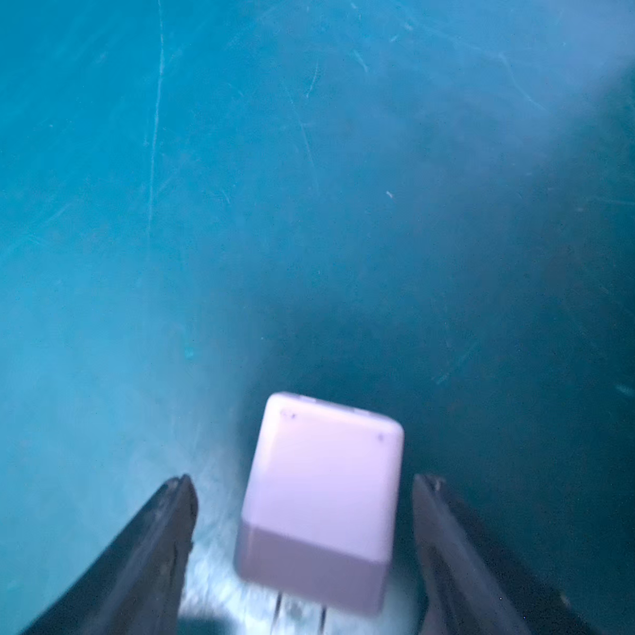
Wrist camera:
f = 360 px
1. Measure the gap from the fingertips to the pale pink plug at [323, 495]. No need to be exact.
1 centimeter.
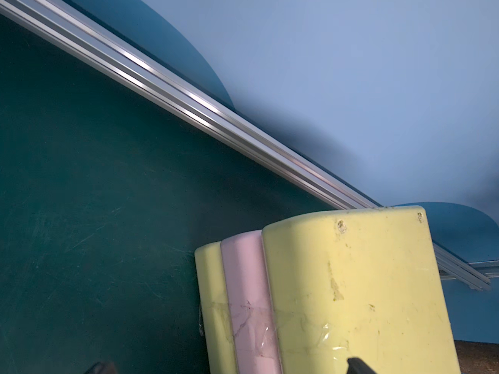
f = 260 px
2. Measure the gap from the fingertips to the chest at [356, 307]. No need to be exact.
14 centimeters.
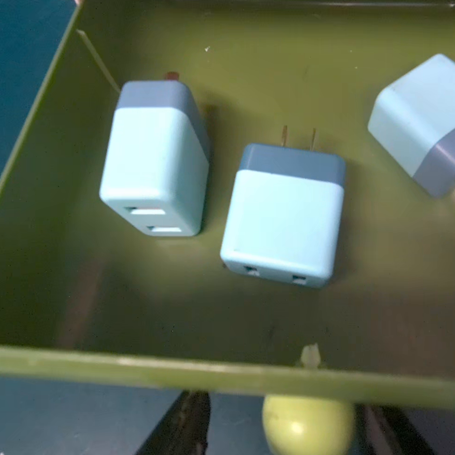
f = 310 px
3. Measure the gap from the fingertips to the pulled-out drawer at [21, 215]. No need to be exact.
11 centimeters.
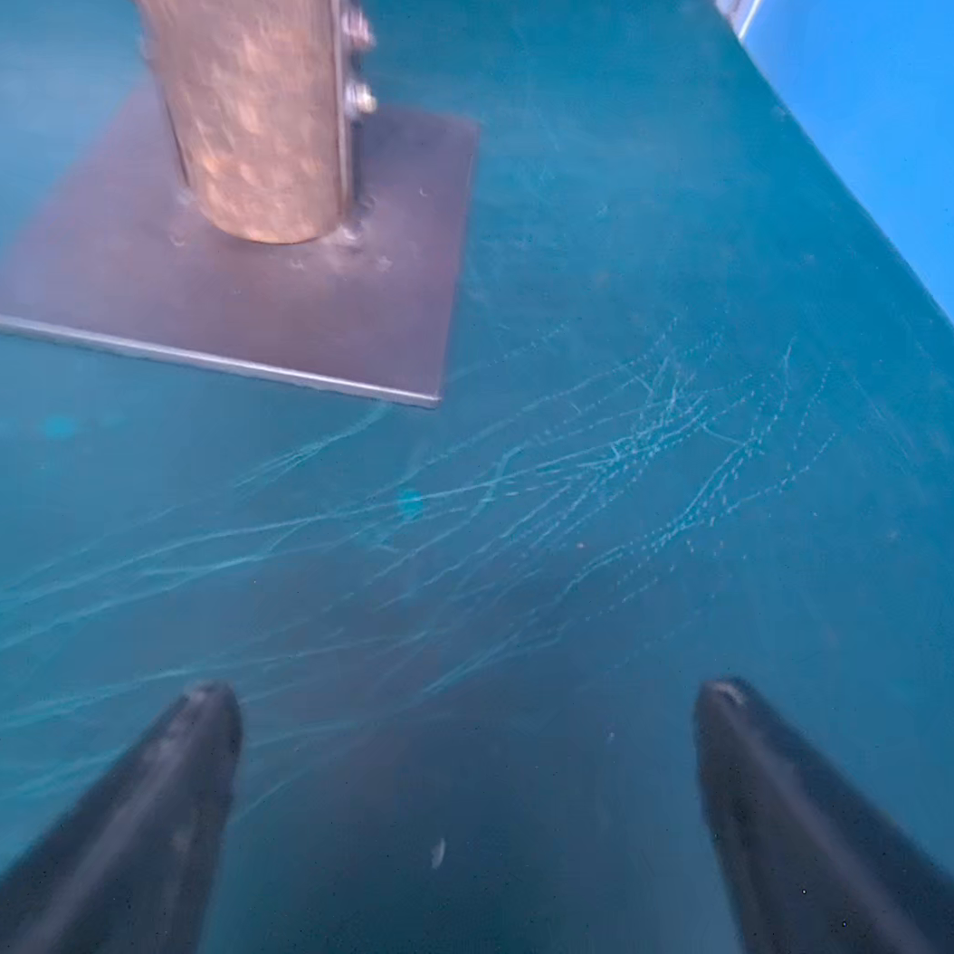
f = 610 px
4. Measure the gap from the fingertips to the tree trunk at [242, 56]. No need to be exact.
17 centimeters.
